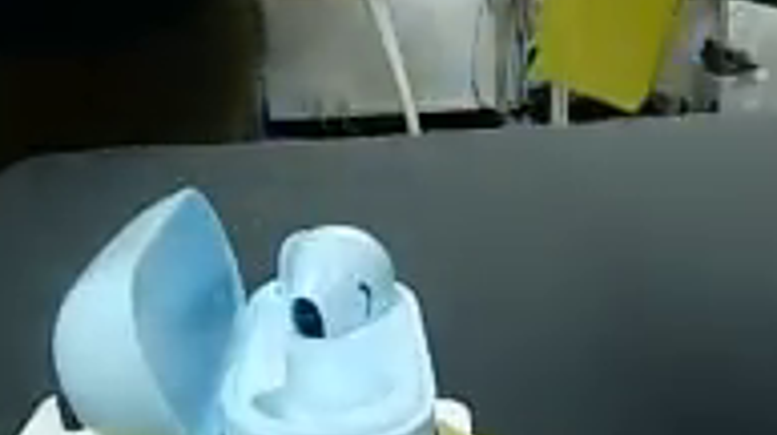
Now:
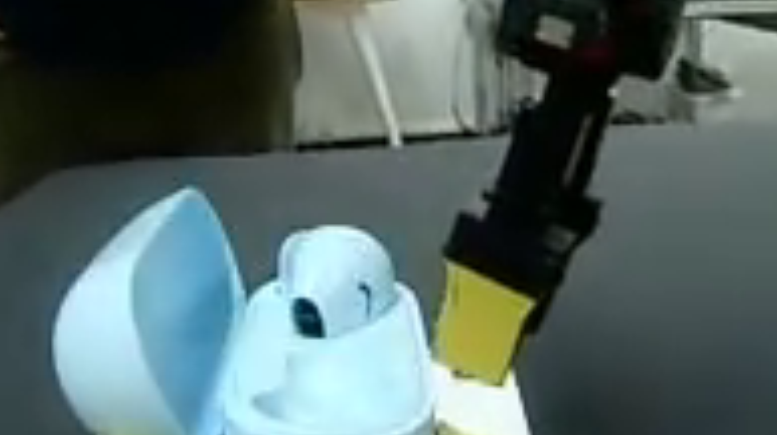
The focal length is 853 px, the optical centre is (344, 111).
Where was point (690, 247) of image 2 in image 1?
[700, 268]
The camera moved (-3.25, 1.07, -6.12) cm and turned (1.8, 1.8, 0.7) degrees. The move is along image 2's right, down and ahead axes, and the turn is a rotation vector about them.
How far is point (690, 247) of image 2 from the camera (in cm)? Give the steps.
Same point in image 1: (700, 268)
Lens distortion: too large to triangulate
Depth: about 45.5 cm
